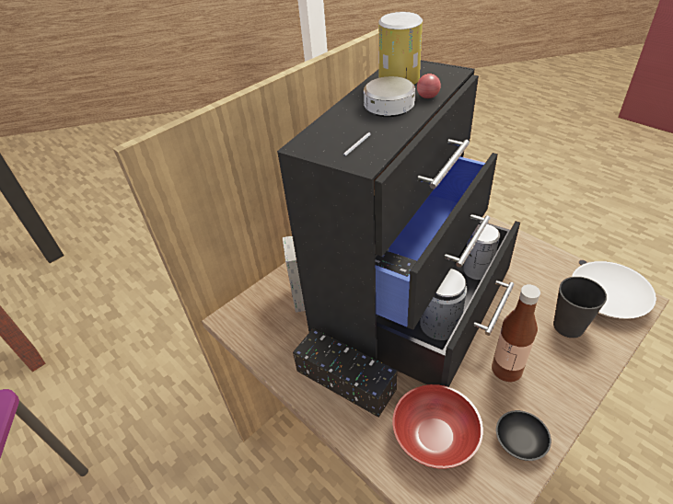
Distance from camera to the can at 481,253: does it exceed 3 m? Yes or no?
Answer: no
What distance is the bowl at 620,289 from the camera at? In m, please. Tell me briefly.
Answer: From the lens, the bowl at 620,289 is about 1.097 m away.
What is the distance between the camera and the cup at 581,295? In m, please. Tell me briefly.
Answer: The camera sees the cup at 581,295 at a depth of 1.014 m.
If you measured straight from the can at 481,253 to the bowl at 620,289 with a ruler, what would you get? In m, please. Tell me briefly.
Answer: The distance separating the can at 481,253 and the bowl at 620,289 is roughly 0.329 m.
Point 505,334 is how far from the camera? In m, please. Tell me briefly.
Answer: The z-distance from the camera to point 505,334 is 0.876 m.
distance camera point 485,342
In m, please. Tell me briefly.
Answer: In camera coordinates, point 485,342 has a depth of 1.022 m.
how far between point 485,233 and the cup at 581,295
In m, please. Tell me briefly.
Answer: As the crow flies, point 485,233 to the cup at 581,295 is 0.232 m.
